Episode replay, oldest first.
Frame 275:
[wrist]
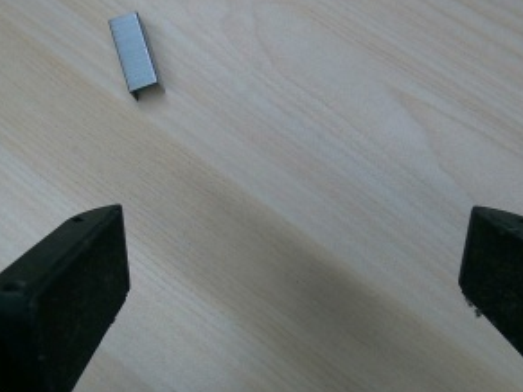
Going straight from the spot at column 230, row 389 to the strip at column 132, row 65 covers 131 mm.
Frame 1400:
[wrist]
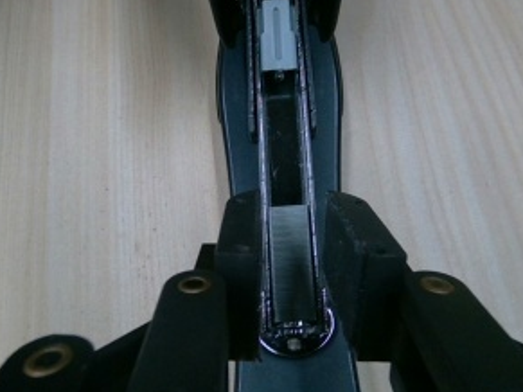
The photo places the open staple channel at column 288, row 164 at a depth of 132 mm.
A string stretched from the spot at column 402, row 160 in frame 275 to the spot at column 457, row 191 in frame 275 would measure 24 mm.
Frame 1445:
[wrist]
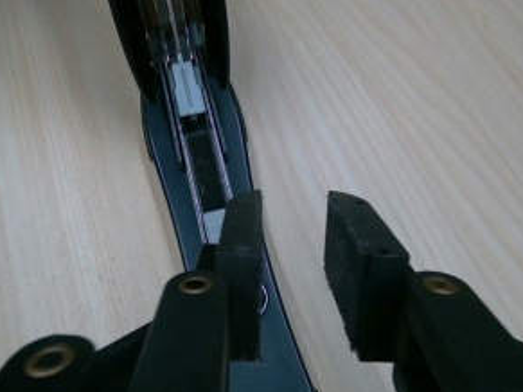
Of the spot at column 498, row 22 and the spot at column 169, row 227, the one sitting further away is the spot at column 498, row 22.
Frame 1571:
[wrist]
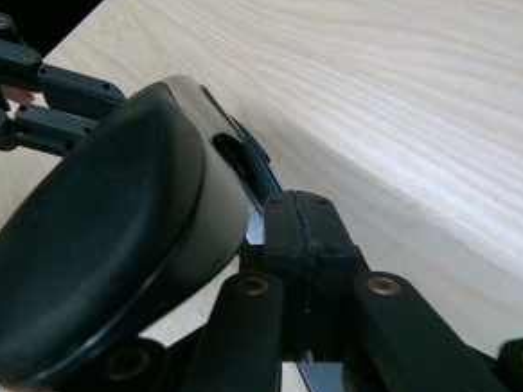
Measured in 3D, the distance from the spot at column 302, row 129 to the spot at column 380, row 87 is 55 mm.
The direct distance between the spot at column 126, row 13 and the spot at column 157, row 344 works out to 433 mm.
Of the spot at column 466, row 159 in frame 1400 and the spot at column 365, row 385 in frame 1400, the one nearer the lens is the spot at column 365, row 385 in frame 1400.
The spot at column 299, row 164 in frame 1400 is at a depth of 132 mm.
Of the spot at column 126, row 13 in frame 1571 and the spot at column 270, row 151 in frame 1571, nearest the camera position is the spot at column 270, row 151 in frame 1571.
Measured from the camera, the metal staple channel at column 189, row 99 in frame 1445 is 178 mm away.
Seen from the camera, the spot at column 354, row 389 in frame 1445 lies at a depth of 177 mm.
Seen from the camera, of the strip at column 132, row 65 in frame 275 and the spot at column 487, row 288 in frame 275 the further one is the strip at column 132, row 65 in frame 275.
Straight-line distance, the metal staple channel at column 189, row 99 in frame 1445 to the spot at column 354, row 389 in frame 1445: 152 mm.
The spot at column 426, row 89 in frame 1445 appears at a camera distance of 239 mm.
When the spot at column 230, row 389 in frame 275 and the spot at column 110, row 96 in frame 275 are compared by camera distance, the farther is the spot at column 110, row 96 in frame 275.
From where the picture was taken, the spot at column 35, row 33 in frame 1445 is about 239 mm away.
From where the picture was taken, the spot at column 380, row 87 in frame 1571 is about 248 mm away.
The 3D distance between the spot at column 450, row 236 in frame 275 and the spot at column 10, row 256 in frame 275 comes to 174 mm.
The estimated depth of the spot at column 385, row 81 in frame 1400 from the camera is 175 mm.
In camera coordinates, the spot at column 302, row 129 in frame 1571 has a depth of 257 mm.
